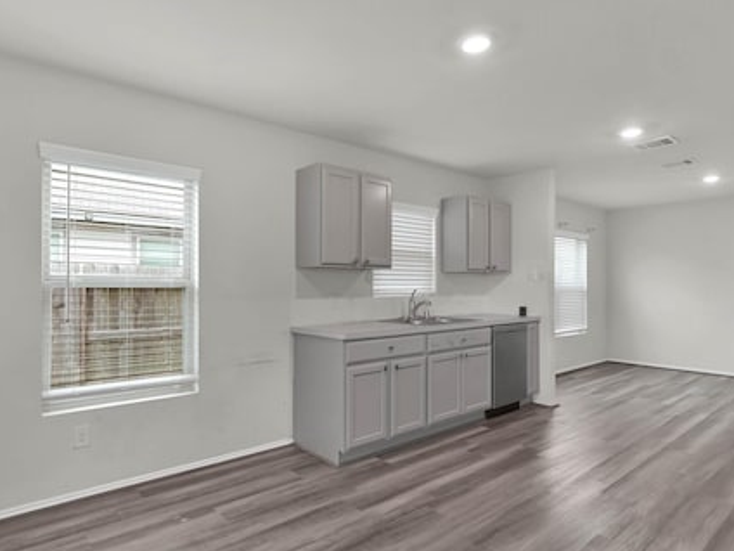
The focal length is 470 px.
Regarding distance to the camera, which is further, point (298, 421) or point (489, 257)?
point (489, 257)

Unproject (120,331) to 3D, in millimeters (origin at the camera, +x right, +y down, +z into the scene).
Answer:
(-1620, 371, 2915)

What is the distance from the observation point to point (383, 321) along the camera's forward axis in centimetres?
451

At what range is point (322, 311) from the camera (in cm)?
403

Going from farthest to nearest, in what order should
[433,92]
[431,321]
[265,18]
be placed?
[431,321] → [433,92] → [265,18]

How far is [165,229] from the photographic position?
3115mm

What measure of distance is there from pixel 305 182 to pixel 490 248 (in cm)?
240

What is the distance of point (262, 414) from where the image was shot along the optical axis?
355 cm

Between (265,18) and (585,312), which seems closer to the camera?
(265,18)

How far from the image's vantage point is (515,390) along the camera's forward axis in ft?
15.9

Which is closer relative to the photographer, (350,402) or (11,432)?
(11,432)

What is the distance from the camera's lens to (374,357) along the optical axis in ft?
11.6

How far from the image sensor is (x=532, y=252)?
535 cm

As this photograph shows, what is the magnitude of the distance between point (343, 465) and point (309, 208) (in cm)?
197

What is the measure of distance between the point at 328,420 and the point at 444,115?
2.46m

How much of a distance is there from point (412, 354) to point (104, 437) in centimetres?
231

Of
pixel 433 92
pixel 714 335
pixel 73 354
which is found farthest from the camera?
pixel 714 335

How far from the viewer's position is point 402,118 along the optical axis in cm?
372

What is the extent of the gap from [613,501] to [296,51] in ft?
10.6

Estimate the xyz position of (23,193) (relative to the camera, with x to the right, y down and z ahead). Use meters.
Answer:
(-1.97, -0.47, 2.54)

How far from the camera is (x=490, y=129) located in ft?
13.2

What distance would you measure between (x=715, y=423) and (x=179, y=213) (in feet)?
17.0

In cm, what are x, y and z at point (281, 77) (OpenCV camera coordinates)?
(-55, -123, 294)
